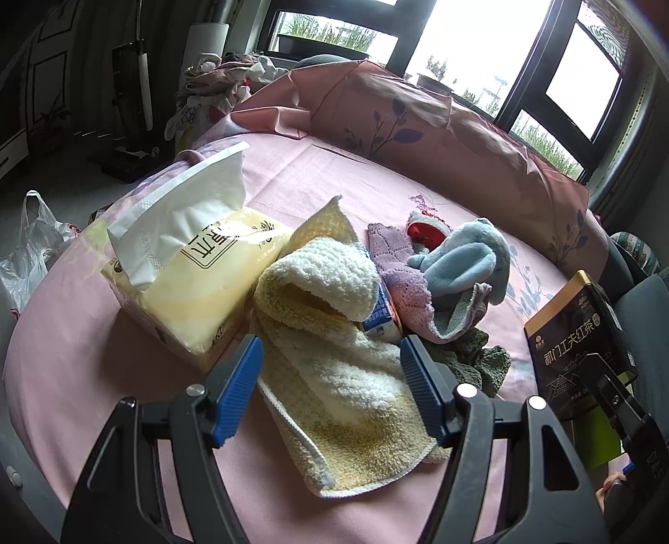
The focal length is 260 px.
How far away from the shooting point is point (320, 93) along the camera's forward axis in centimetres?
45.9

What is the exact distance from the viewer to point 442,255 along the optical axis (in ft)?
0.739

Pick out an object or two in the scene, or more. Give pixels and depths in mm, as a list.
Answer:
- small blue carton [381, 314]: 168 mm
- yellow tissue pack [188, 268]: 129 mm
- yellow-and-white fluffy towel [335, 356]: 156 mm
- green cloth [477, 360]: 205 mm
- purple knit cloth [402, 276]: 224 mm
- blue plush elephant [464, 255]: 196 mm

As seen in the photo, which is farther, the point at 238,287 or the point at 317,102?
the point at 317,102

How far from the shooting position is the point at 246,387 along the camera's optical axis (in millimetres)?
91

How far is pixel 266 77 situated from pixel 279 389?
625 millimetres

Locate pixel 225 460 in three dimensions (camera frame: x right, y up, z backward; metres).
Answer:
(-0.063, -0.108, -0.109)

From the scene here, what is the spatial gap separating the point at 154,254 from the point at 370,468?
0.180m

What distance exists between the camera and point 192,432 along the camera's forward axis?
0.175 ft

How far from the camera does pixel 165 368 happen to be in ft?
0.434

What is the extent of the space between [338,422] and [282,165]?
1.095ft

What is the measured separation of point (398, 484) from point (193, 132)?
70.6 centimetres

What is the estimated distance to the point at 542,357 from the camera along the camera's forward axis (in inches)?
9.00

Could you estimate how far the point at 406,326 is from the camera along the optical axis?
20.0 centimetres

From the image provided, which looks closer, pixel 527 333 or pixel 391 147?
pixel 527 333

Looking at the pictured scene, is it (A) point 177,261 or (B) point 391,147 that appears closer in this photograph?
(A) point 177,261

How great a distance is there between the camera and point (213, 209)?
0.160 m

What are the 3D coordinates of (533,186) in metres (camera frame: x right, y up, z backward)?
(0.501, 0.222, -0.477)
